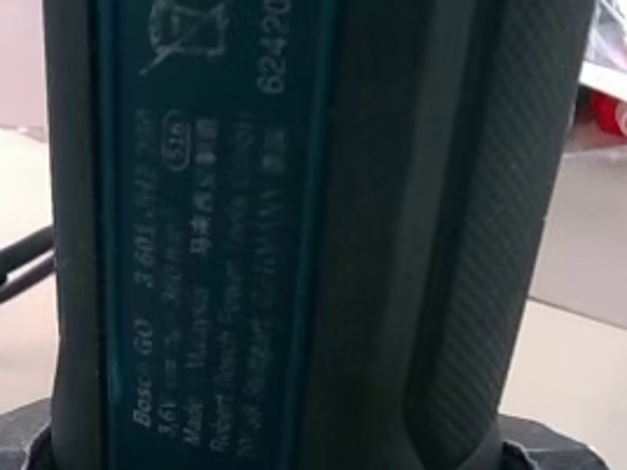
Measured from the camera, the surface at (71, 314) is 6.5 cm away.
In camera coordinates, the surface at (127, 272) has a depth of 6.1 cm.
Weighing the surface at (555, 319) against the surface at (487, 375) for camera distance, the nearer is the surface at (487, 375).
